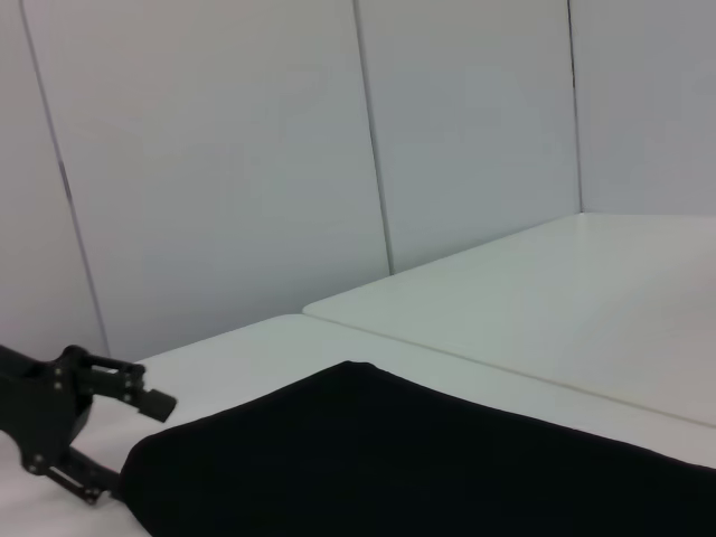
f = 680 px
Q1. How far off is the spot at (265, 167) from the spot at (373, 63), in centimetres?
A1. 21.4

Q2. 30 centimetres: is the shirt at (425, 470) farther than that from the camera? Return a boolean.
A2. True

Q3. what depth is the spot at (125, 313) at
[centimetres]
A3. 83.0

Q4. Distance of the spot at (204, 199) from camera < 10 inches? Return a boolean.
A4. False

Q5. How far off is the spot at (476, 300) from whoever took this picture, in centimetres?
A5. 78.8

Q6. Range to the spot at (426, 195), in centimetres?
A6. 102.2

